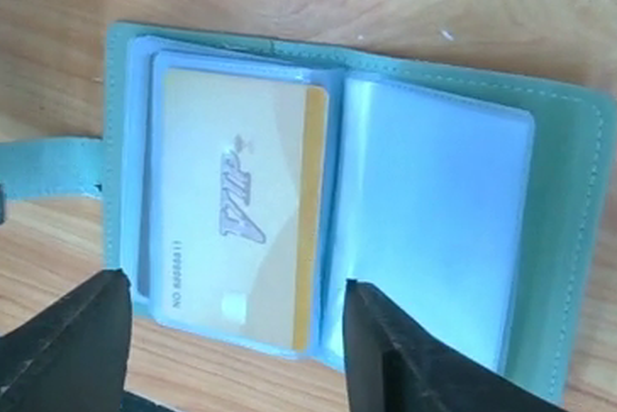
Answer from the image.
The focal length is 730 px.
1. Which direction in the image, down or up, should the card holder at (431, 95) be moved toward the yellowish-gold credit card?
down
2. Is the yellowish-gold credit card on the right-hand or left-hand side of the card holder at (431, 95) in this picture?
left
